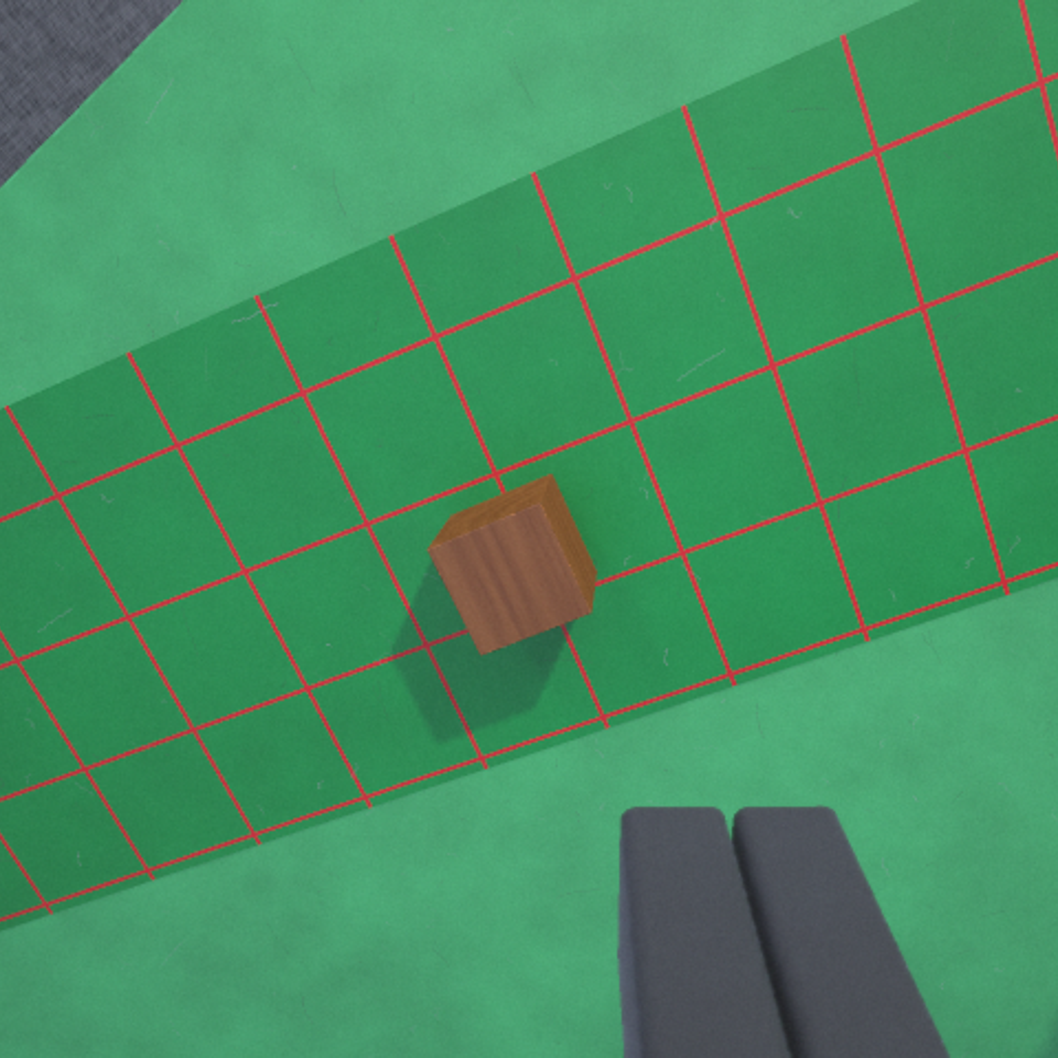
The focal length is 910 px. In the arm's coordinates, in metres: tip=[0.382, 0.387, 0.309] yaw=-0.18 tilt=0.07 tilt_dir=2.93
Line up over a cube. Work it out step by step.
Cube: at (514, 565)
Where the gripper would land: (661, 435)
Offset right in the picture ≈ -0.051 m
Offset up in the picture ≈ -0.039 m
Picture right, in the arm's axes = (cos(yaw), sin(yaw)) = (cos(-0.18), sin(-0.18)) = (0.984, -0.179)
Picture up, in the arm's axes = (-sin(yaw), cos(yaw)) = (0.179, 0.984)
Move = offset right × picture right + offset up × picture up = -0.051 × (0.984, -0.179) + (-0.039) × (0.179, 0.984) = (-0.057, -0.029) m
Target = tip + move = (0.382, 0.387) + (-0.057, -0.029) = (0.325, 0.358) m
Distance to move = √((-0.057)² + (-0.029)²) = 0.064 m
Lined up already (within 0.02 m)? 0.064 ≥ 0.02, so no
